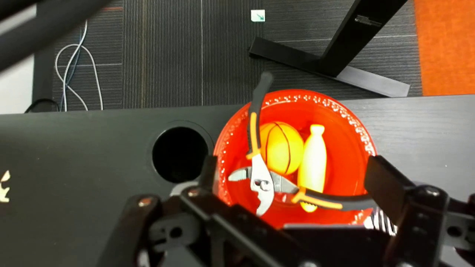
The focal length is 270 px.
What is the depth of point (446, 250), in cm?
31.5
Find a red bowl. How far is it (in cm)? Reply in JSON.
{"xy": [354, 124], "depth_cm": 28.7}
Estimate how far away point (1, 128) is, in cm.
35.9
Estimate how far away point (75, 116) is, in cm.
35.5
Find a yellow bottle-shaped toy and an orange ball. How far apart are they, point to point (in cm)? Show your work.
Yellow bottle-shaped toy: pixel (313, 159), depth ~ 29.2 cm
Orange ball: pixel (281, 148), depth ~ 28.1 cm
Difference across the image ~ 3.8 cm
Depth difference = 29.2 - 28.1 = 1.1 cm
Distance = sqrt(difference across the image**2 + depth difference**2) = sqrt(3.8**2 + 1.1**2) = 4.0 cm
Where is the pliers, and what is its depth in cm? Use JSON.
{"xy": [261, 177], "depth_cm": 27.9}
